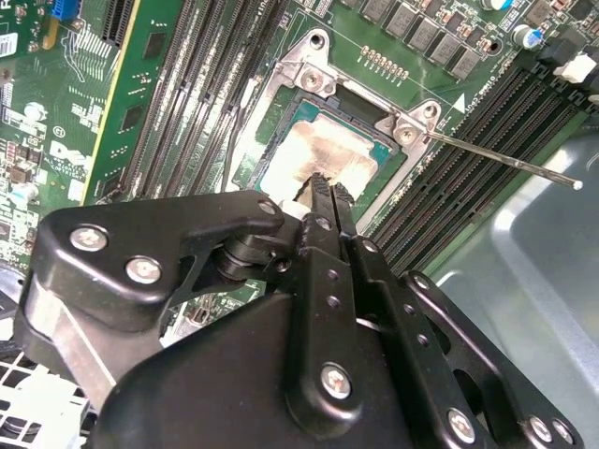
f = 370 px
Not the pixel distance, the real one: how far is the point at (157,296) from the point at (418,169)?
[1] 121.4 cm
[2] 14.0 cm
[3] 59.2 cm
[4] 28.8 cm
=> [2] 14.0 cm
Depth reading at the point at (157,296)?
[1] 1.6 cm
[2] 6.5 cm
[3] 2.5 cm
[4] 4.1 cm
=> [2] 6.5 cm
Calculate the distance from the point at (465,30) to the point at (323,131).
[1] 4.6 cm
[2] 6.5 cm
=> [2] 6.5 cm
depth from camera for the point at (418,169)
[1] 32.7 cm
[2] 17.3 cm
=> [2] 17.3 cm
Hey, which is nearer the camera, the point at (465,30) or the point at (422,222)?
[1] the point at (422,222)
[2] the point at (465,30)
=> [2] the point at (465,30)
Does the point at (423,414) lie beyond 5 cm of the camera?
[1] No
[2] Yes
=> [2] Yes
Distance from the point at (372,252) to the point at (423,414)?
[1] 3.6 cm
[2] 6.0 cm
=> [2] 6.0 cm
I need to know if the point at (323,131) is closer than 40 cm to the camera.
[1] Yes
[2] No
=> [1] Yes
